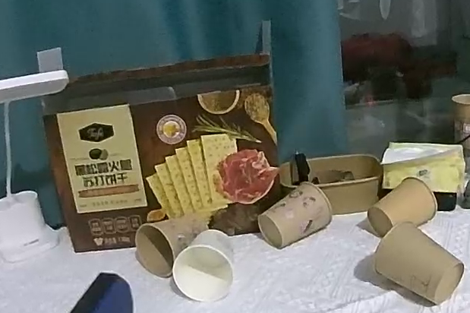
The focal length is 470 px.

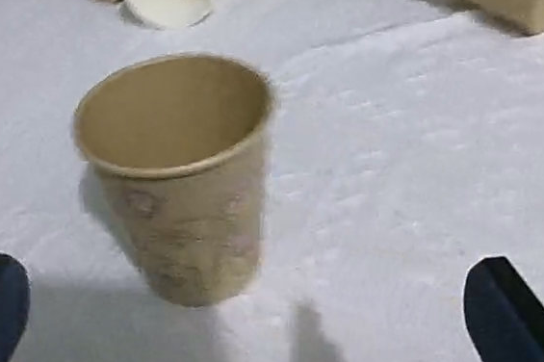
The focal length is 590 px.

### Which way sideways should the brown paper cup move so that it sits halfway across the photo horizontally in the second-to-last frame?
left

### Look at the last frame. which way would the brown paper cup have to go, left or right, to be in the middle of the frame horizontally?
right

